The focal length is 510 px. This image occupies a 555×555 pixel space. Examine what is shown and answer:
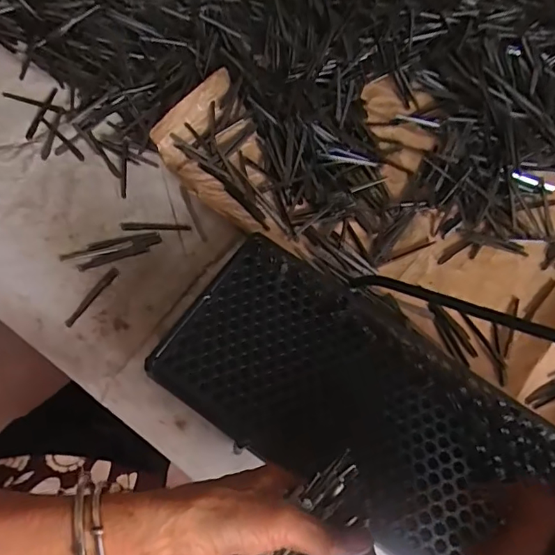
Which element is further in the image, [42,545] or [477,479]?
[477,479]

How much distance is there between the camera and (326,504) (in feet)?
1.060

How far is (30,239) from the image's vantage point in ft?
1.580

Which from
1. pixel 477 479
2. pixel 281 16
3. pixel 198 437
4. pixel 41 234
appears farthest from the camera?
pixel 281 16

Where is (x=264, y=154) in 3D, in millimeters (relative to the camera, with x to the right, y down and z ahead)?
(-14, -130, 537)

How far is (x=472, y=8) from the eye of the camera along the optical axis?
0.629m

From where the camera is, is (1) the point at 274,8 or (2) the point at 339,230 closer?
(2) the point at 339,230

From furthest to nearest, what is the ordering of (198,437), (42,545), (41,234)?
(41,234) > (198,437) > (42,545)

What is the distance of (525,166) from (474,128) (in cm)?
6.9

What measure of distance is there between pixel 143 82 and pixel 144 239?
0.196 m

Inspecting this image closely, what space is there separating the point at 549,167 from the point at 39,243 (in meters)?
0.541

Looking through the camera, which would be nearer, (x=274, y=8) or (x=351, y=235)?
(x=351, y=235)

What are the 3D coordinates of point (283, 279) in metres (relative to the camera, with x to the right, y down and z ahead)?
(0.005, 0.002, 0.421)

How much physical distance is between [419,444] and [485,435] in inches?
1.81

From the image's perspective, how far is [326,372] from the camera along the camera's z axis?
1.291 ft

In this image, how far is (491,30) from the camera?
24.24 inches

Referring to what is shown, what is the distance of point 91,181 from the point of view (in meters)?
0.517

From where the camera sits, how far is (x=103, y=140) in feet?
1.769

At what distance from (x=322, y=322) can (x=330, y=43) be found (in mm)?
352

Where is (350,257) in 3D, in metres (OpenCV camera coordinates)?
(0.072, -0.020, 0.506)

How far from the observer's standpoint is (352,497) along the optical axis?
1.102 feet

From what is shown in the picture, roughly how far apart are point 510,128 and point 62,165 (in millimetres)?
482

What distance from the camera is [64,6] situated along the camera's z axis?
585mm
